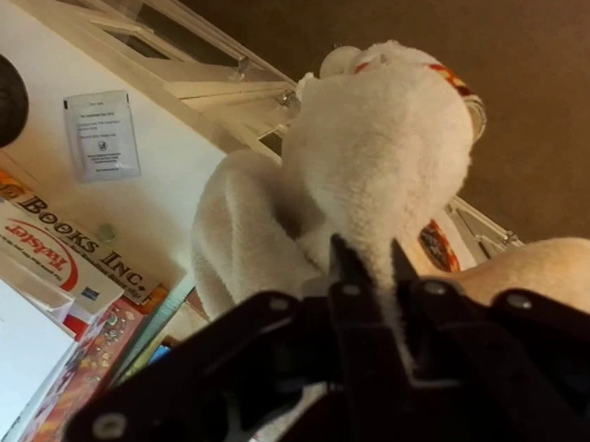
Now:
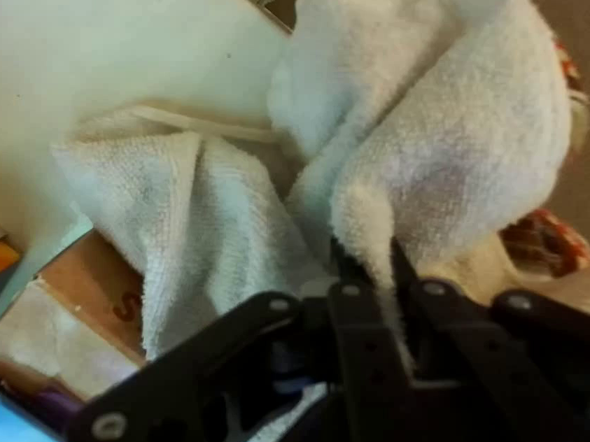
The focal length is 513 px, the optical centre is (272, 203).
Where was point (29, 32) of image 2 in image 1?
[173, 195]
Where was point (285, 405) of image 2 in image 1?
on the gripper
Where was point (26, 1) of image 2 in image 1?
[172, 183]
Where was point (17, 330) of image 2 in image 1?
[179, 322]
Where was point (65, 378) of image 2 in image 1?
hidden
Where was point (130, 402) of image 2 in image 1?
on the gripper
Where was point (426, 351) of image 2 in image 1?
on the gripper
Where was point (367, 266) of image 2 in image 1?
on the gripper
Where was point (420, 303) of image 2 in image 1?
on the gripper
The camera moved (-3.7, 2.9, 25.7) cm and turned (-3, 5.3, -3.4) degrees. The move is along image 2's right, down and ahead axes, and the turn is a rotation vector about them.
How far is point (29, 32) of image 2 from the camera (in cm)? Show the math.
Same point in image 1: (173, 195)
Lens distortion: small
Corrected for the turn = (173, 195) rotated by (3, -5.3, 3.4) degrees = (124, 160)
Shift in y = 160 - 32 = 128 px
Pixels from centre = 160 - 203 = -43 px
Depth = (focal length × move down - pixels from centre × move ahead) / shift = (513 × 2.9 - (-43) × 25.7) / 128 = (1487.7 - (-1105.1)) / 128 = 2592.8 / 128 = 20.3 cm
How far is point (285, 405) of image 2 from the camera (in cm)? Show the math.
Same point in image 1: it moves with the camera, so can't triangulate
Estimated depth ≈ 12.1 cm
